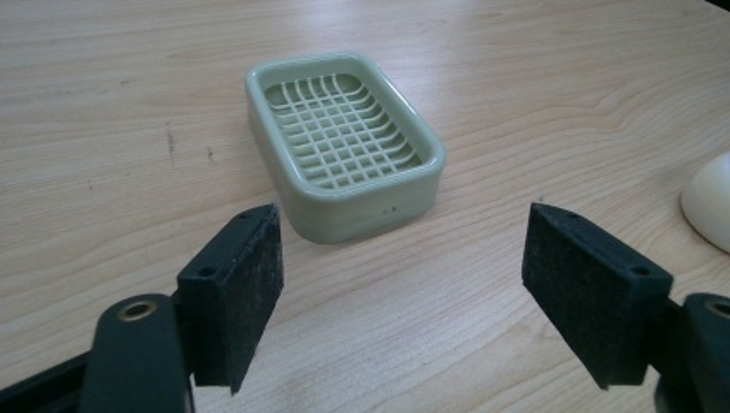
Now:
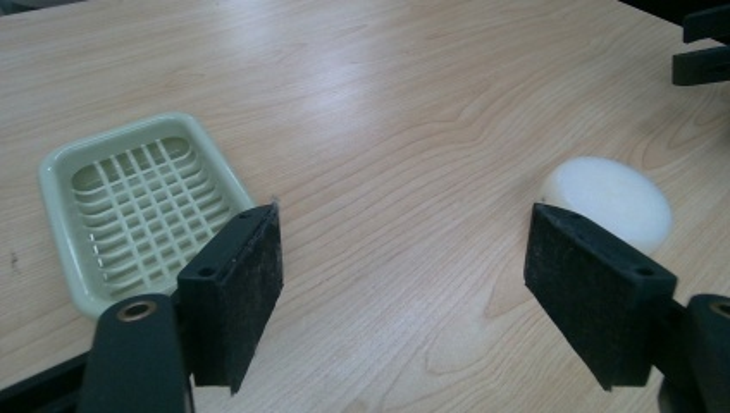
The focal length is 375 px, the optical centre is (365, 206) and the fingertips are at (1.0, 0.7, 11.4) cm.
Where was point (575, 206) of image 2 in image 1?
out of view
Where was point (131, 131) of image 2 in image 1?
[316, 61]
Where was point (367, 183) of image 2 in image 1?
[514, 146]
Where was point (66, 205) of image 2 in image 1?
[270, 112]
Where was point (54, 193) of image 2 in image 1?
[261, 100]
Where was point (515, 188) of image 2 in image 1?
[659, 175]
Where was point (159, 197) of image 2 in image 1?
[337, 120]
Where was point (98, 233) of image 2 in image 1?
[292, 140]
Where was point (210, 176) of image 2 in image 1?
[384, 112]
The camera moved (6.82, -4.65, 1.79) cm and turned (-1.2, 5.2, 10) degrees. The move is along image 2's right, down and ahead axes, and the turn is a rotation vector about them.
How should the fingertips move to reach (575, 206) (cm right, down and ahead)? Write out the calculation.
In image 1: out of view, so can't triangulate
Depth by eye ≈ 19.6 cm
Right of the camera = (x − centre x) × depth / focal length = (575 − 365) × 19.6 / 375 = 11.0 cm
Down from the camera = (y − centre y) × depth / focal length = (206 − 206) × 19.6 / 375 = 0.0 cm
From the fingertips = (right, down, depth) − fingertips = (11.0, 0.0, 19.6) − (1.0, 0.7, 11.4) = (10.0, -0.7, 8.2) cm
Would closing now pinch that exact spot? no
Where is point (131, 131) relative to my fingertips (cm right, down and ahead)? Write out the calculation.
In image 1: (316, 61)
Lens distortion: small
Corrected for the turn = (316, 61) rotated by (1.2, -5.2, -10) degrees = (254, 63)
Disparity in x = 254 − 131 = 123 px
Pixels from centre = 254 − 365 = -111 px
Depth = (focal length × move right − pixels from centre × move ahead) / disparity = (375 × 6.82 − (-111) × 1.79) / 123 = (2557.5 − (-198.69)) / 123 = 2756.19 / 123 = 22.4 cm
Right of the camera = (x − centre x) × depth / focal length = (131 − 365) × 22.4 / 375 = -14.0 cm
Down from the camera = (y − centre y) × depth / focal length = (131 − 206) × 22.4 / 375 = -4.5 cm
From the fingertips = (right, down, depth) − fingertips = (-14.0, -4.5, 22.4) − (1.0, 0.7, 11.4) = (-15.0, -5.2, 11.0) cm
Would closing now pinch that exact spot? no
